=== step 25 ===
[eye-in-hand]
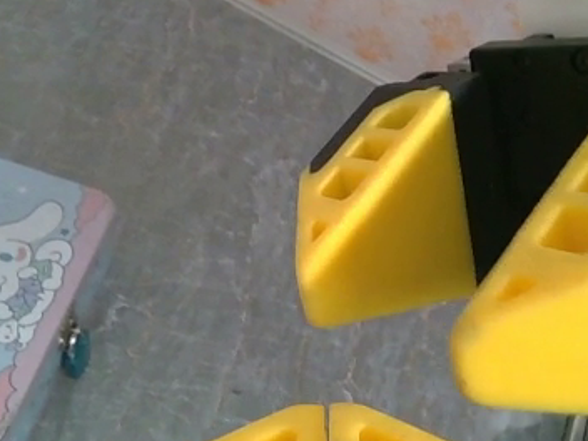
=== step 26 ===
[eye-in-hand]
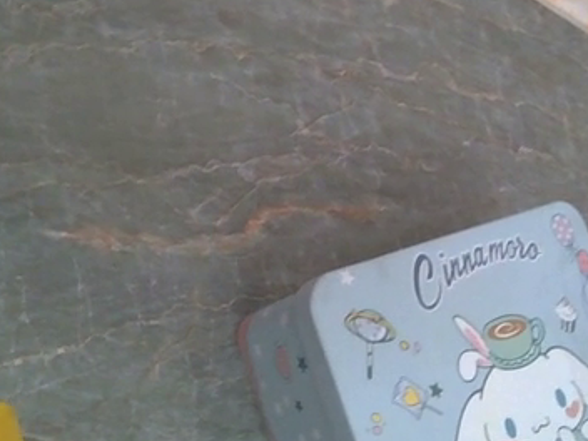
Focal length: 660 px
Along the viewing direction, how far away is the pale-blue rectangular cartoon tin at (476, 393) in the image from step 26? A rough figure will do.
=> approx. 265 millimeters
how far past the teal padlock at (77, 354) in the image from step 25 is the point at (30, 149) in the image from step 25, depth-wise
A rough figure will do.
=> approx. 108 millimeters
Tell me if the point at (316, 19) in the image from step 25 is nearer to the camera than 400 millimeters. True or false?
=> false
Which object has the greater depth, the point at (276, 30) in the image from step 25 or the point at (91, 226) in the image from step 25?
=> the point at (276, 30) in the image from step 25
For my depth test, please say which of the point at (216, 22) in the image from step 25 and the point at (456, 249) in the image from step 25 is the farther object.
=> the point at (216, 22) in the image from step 25
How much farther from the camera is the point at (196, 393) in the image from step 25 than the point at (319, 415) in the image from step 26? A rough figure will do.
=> 203 millimeters
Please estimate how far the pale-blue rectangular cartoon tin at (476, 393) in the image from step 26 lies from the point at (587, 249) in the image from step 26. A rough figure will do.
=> approx. 111 millimeters
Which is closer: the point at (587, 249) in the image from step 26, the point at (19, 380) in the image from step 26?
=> the point at (19, 380) in the image from step 26
